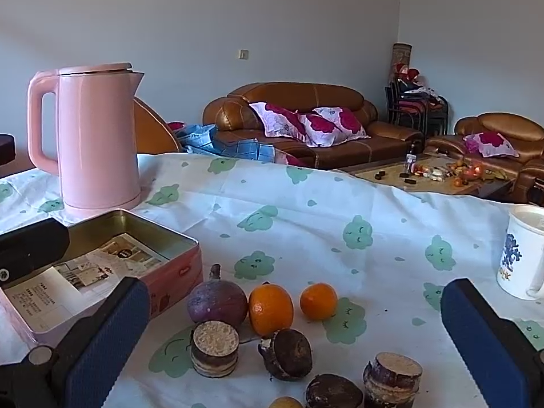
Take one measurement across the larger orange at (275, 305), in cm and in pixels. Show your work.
True span: about 3.9 cm
Opposite edges: (249, 318), (291, 298)
Span in the image = sqrt((291 - 249)^2 + (318 - 298)^2) = 47 px
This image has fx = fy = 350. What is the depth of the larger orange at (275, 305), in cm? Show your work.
Depth = focal length * true span / span in the image = 350 * 3.9 / 47 = 29.0 cm
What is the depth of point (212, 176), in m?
0.573
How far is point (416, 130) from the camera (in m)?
3.720
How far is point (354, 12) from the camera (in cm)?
382.7
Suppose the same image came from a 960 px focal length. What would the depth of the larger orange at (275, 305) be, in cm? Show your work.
Depth = focal length * true span / span in the image = 960 * 3.9 / 47 = 79.7 cm
